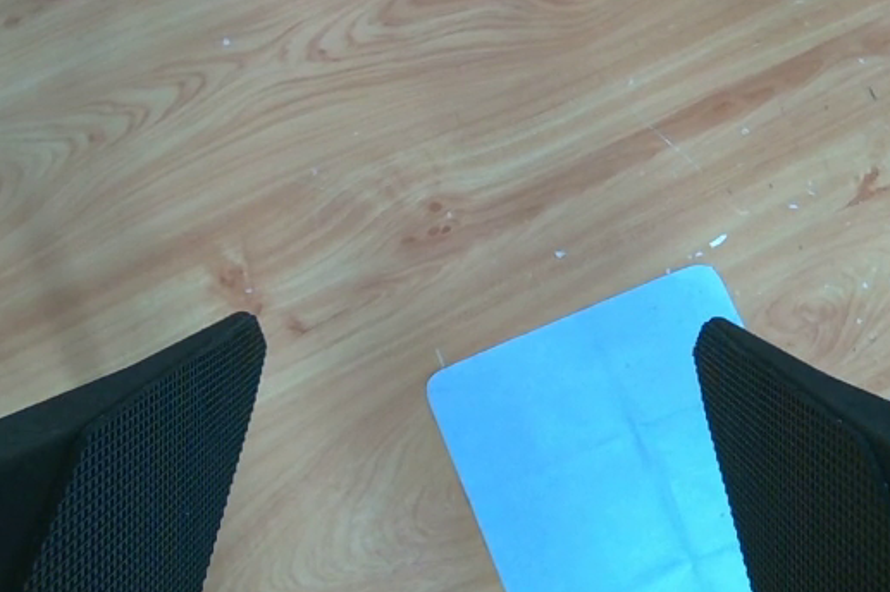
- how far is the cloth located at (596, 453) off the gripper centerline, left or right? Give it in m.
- Something like 0.048 meters right.
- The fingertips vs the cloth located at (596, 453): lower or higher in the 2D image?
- In the 2D image, the fingertips appear higher than the cloth located at (596, 453).
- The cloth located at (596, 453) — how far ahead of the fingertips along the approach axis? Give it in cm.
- Roughly 4.6 centimeters ahead of the tips.
